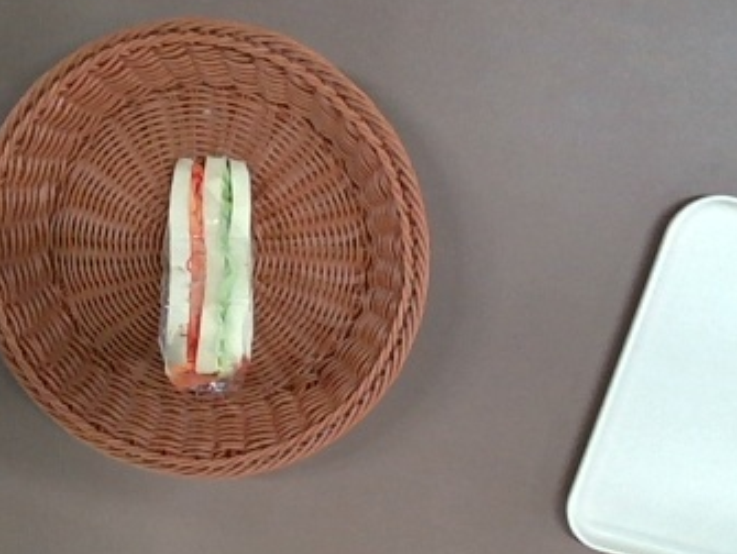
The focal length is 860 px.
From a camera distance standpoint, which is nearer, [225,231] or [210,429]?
[225,231]

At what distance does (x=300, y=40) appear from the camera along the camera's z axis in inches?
22.37

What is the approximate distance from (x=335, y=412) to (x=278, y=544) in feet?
0.477

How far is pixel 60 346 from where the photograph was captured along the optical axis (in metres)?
0.574

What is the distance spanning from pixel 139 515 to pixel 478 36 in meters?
0.420

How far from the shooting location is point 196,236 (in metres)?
0.514

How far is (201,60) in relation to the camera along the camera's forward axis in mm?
532

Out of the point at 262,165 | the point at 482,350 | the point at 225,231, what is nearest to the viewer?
the point at 225,231

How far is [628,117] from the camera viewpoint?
57.7cm

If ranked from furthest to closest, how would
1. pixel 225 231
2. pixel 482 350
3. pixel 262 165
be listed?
pixel 482 350 > pixel 262 165 > pixel 225 231

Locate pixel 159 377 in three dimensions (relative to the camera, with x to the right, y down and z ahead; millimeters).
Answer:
(-148, 71, 592)

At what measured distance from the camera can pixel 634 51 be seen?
57.0 centimetres

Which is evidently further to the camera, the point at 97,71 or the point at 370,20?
the point at 370,20

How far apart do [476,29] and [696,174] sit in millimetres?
175

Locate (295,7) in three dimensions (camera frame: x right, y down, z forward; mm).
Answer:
(-48, -175, 565)

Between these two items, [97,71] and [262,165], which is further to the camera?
[262,165]

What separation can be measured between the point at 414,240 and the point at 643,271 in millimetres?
171

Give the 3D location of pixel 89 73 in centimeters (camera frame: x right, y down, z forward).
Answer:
(-17.2, -12.4, 52.2)

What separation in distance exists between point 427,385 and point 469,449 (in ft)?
0.188

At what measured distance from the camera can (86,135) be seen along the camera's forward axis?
0.563 metres

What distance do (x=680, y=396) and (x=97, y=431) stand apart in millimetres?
405

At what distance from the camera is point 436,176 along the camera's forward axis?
58.4 centimetres

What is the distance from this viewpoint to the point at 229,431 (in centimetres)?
57.7
